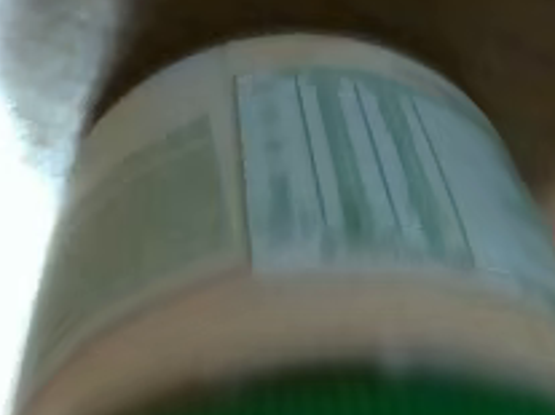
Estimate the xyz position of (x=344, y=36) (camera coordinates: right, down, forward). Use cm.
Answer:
(0.9, -2.2, 11.6)

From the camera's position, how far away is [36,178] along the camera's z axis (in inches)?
4.95

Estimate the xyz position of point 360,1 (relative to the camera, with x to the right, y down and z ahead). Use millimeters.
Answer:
(11, -26, 113)

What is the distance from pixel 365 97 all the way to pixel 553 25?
0.113ft

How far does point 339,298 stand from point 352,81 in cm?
3.7

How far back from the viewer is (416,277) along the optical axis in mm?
74

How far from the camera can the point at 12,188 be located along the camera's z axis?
127 millimetres

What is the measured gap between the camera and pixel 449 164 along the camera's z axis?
92 millimetres

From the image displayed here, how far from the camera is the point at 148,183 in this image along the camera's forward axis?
93mm

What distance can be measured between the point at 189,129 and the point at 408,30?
36 millimetres

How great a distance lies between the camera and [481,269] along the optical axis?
0.078m

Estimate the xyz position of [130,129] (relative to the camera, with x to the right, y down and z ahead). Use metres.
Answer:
(-0.018, -0.009, 0.107)

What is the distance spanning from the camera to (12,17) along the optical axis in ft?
0.363

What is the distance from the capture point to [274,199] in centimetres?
8.3

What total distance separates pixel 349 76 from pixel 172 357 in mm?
45

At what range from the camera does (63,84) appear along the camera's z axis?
0.117 metres

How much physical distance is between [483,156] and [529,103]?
0.027 metres
